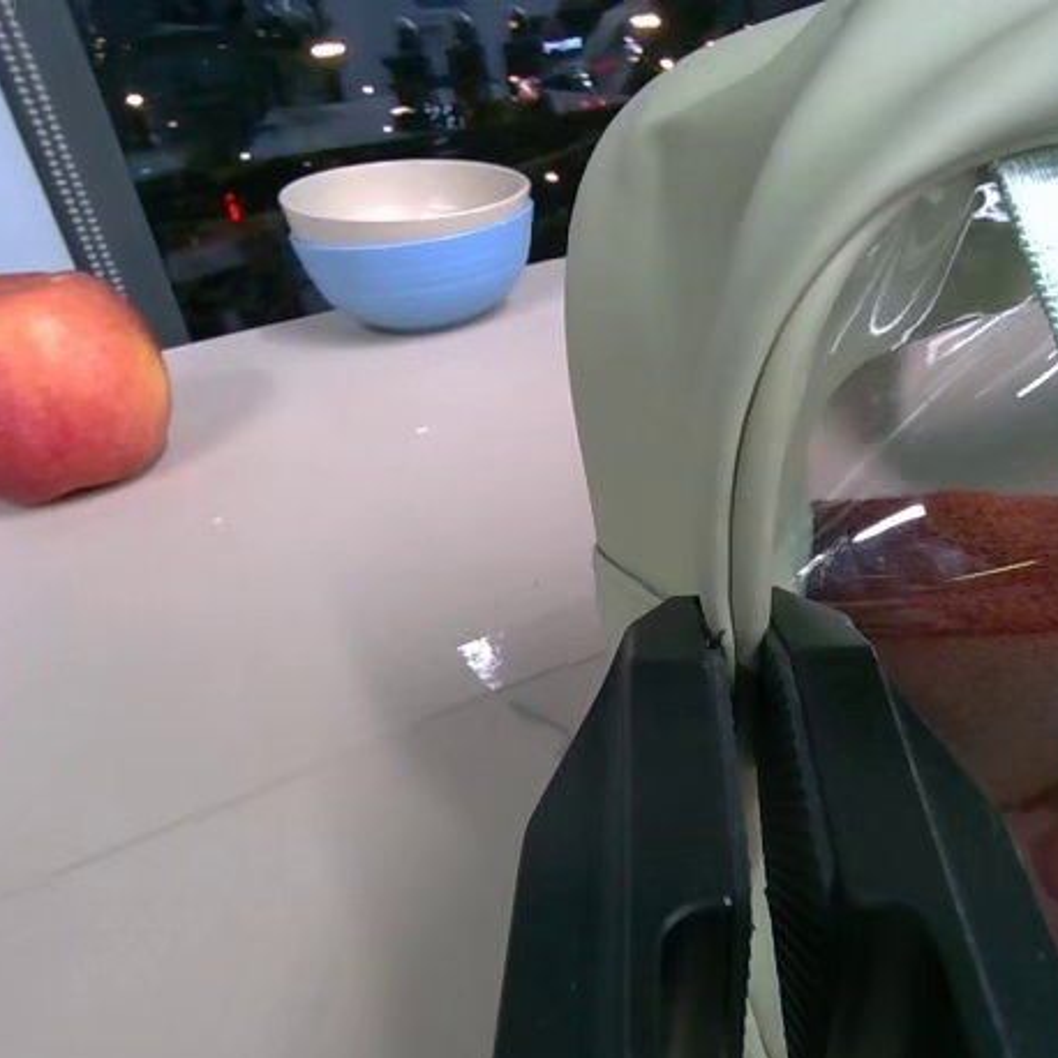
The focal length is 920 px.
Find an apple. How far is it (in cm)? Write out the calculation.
Position in the image: (38, 382)
Opposite edges: (9, 274), (71, 494)
Apparent span = √((71 - 9)² + (494 - 274)²) = 229 px
Physical span ≈ 8.8 cm
Distance from the camera = focal length × physical span / apparent span = 920 × 8.8 / 229 = 35.4 cm
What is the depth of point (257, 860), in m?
0.204
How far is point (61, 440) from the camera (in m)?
0.343
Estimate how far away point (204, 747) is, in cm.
23.8
